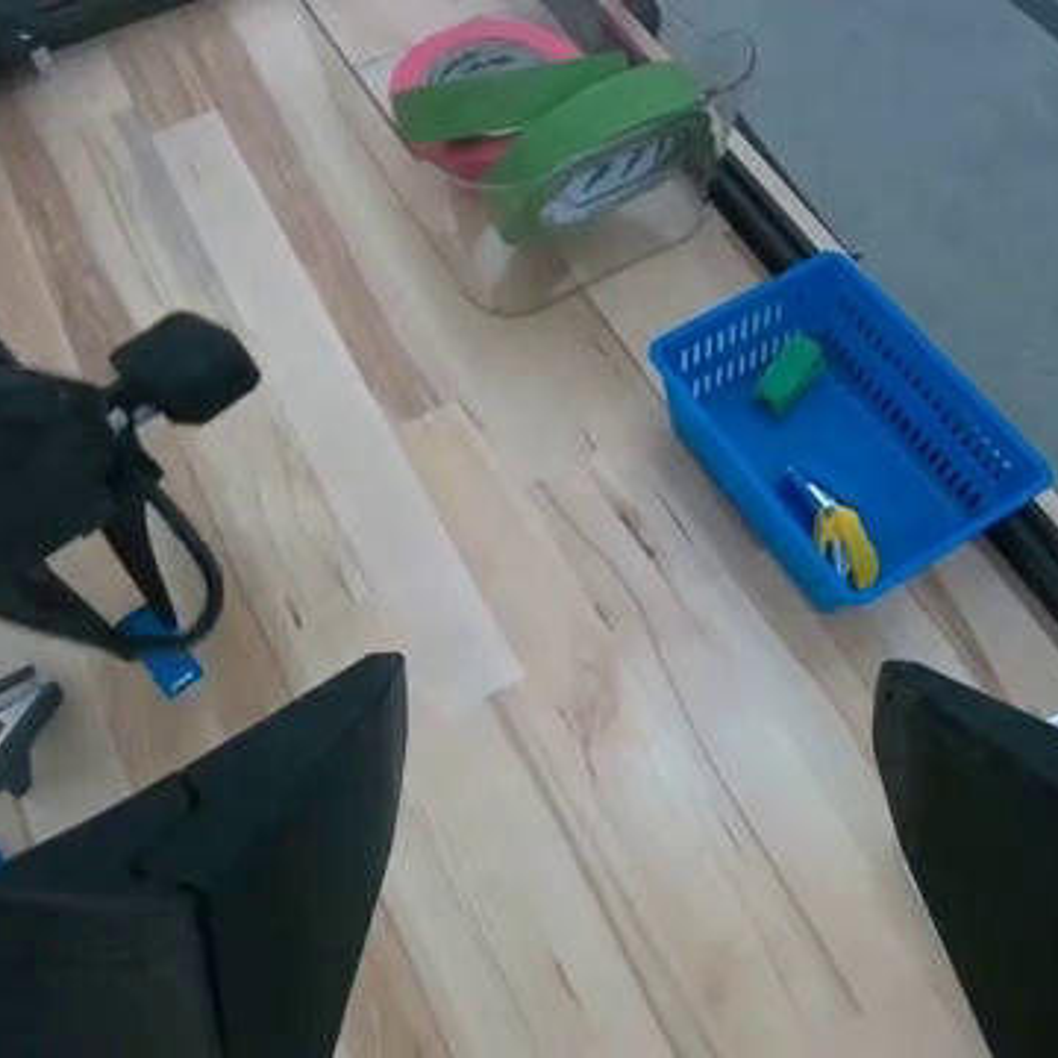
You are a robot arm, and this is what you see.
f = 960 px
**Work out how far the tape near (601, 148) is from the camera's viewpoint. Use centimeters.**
43.0 cm

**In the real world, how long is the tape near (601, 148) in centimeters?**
10.7 cm

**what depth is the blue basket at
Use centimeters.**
47.3 cm

